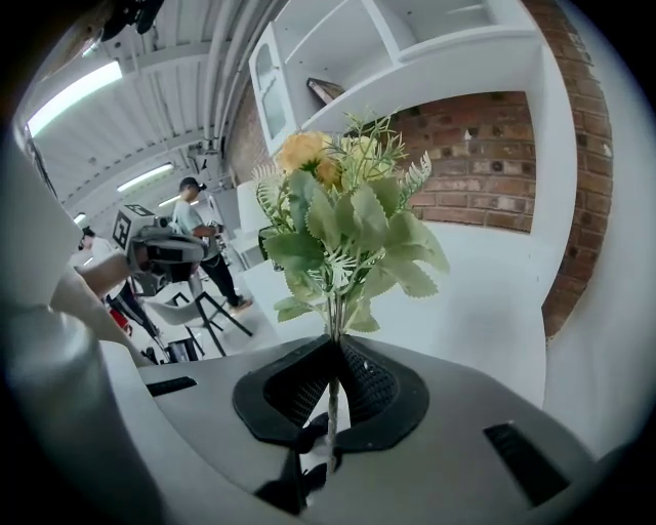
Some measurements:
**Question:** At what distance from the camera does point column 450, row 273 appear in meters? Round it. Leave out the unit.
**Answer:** 0.4

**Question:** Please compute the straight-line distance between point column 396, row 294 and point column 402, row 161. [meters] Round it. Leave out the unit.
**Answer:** 0.5

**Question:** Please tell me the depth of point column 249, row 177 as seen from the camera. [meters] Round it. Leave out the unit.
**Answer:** 2.0

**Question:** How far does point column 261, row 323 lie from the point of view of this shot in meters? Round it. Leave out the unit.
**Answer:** 1.4

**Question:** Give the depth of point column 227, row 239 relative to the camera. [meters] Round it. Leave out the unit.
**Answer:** 2.2

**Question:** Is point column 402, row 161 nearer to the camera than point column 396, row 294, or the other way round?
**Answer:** point column 396, row 294

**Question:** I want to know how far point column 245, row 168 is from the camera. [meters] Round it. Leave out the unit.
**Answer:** 1.9

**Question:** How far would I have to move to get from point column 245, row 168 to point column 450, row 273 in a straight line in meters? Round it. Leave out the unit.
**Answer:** 2.7

